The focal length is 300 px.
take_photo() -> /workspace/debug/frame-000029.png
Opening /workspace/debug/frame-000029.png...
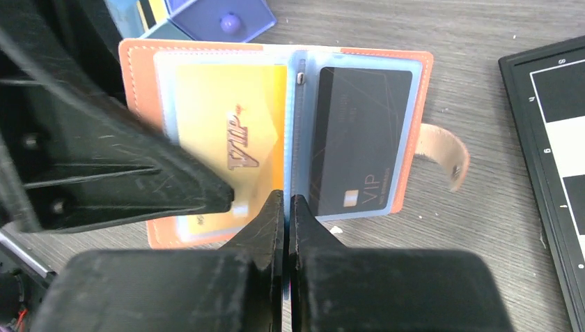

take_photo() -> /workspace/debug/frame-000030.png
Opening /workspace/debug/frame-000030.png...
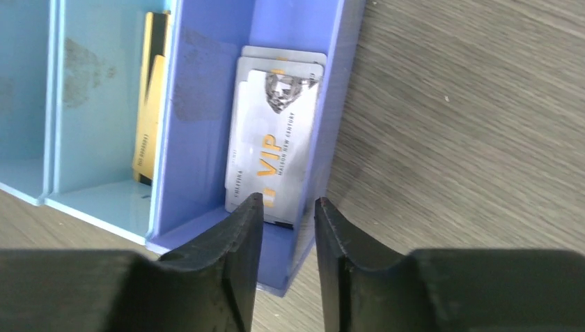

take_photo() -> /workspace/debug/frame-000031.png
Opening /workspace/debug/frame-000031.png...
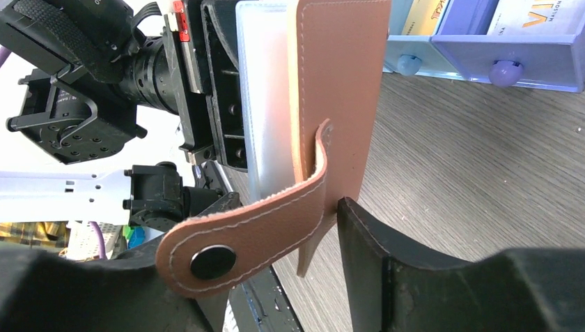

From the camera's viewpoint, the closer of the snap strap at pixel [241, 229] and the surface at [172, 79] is the snap strap at pixel [241, 229].
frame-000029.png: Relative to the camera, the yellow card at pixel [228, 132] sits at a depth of 0.14 m.
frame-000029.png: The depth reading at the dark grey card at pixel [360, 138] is 0.15 m.
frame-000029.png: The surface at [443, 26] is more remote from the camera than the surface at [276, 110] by 0.10 m.
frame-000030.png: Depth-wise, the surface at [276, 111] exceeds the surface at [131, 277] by 0.15 m.
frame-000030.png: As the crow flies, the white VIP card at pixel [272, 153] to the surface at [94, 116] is 0.11 m.
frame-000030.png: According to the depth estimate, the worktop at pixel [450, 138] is 0.17 m from the camera.
